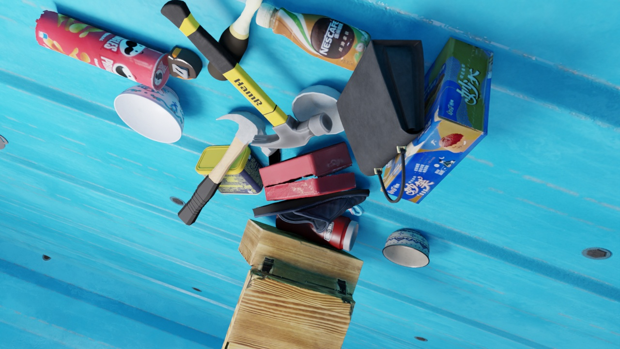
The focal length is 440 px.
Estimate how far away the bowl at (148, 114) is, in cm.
92.0
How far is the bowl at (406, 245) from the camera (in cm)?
110.9
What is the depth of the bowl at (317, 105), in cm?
79.0
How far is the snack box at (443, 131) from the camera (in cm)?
66.3
